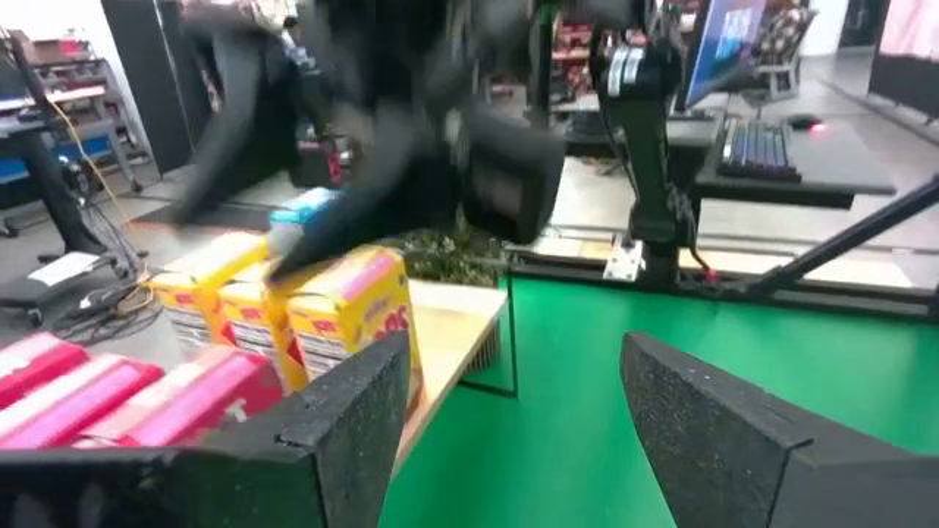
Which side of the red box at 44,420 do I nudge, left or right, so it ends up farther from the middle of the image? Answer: Right
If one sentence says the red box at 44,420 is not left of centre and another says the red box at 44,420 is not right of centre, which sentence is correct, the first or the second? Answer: The second
